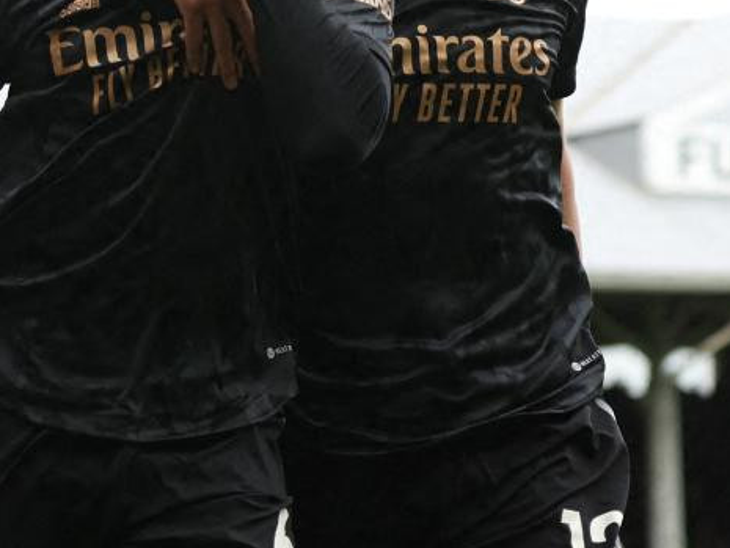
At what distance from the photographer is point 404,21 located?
5083 mm

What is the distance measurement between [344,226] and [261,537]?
72cm

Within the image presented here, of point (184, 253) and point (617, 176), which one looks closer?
point (184, 253)

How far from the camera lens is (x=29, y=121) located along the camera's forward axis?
184 inches

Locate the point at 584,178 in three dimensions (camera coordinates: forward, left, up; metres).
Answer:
(26.36, -1.97, 0.86)

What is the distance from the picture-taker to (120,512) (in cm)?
455

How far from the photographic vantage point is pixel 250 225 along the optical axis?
15.2 ft

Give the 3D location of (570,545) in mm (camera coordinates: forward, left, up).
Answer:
(5133, -357, -472)

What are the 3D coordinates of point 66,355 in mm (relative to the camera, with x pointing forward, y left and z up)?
(4592, 469, -129)

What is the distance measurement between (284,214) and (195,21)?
0.43m

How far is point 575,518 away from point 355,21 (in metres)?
1.09

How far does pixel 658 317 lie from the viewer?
1011 inches

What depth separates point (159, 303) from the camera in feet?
15.0

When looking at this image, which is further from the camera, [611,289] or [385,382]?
[611,289]

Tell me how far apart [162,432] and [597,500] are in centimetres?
102

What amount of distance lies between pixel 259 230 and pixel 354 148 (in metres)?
0.33

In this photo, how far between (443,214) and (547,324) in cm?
29

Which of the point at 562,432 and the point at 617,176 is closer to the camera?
the point at 562,432

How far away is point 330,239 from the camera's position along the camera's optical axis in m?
5.07

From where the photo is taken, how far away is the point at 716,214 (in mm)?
26306

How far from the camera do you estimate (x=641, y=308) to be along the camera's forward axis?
26492 mm
